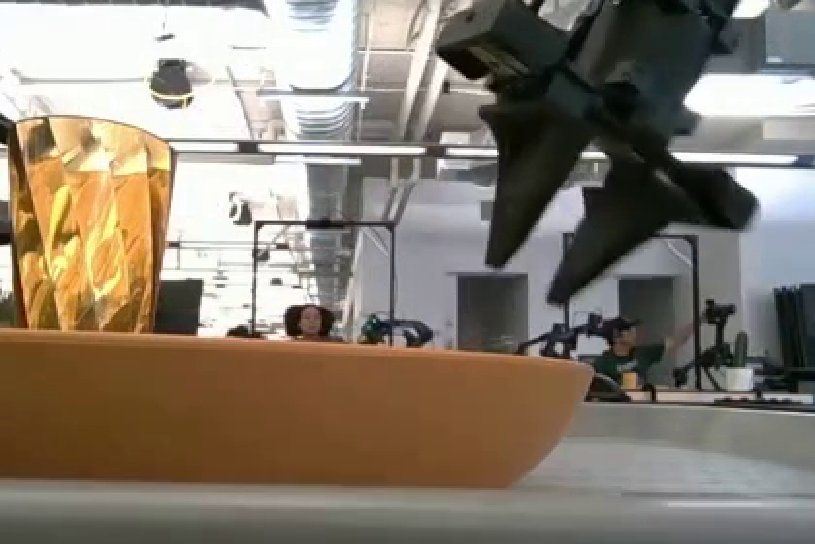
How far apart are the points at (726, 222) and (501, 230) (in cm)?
11.5
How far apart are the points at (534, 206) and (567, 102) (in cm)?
4.6
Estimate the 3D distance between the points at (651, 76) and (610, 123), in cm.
2.6
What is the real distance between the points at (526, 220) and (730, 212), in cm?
10.7
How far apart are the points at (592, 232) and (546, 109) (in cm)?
8.7
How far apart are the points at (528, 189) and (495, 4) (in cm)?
7.7
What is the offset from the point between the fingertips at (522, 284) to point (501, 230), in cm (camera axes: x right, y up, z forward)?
-1.6, 2.5, -1.8
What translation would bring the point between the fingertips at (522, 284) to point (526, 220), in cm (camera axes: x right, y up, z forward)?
-0.6, 2.8, -2.5
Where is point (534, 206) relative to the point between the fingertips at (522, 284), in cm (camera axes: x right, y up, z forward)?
-0.4, 3.4, -2.8
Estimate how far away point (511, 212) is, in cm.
29.2
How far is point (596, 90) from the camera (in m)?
0.287
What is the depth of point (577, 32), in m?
0.318
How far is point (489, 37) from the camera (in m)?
0.249
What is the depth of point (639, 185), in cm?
31.9
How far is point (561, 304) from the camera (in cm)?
31.9
